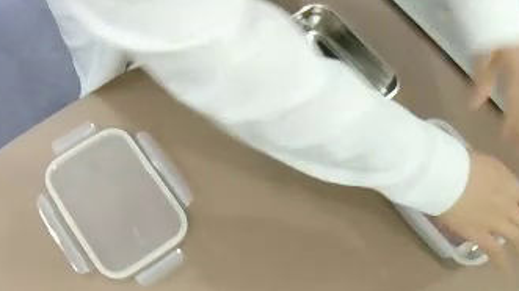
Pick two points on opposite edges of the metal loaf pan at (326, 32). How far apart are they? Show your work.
Real size ≈ 18.4 cm
Edge pixels: (302, 8), (393, 94)
Size in pixels = sqrt((393 - 302)^2 + (94 - 8)^2) = 125 px
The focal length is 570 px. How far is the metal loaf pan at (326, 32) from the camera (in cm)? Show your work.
Depth = focal length * real size / size in pixels = 570 * 18.4 / 125 = 83.9 cm
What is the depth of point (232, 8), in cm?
47.1
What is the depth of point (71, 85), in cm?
169.6
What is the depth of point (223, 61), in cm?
48.4
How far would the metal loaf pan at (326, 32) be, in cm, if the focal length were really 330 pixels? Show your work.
Depth = focal length * real size / size in pixels = 330 * 18.4 / 125 = 48.6 cm
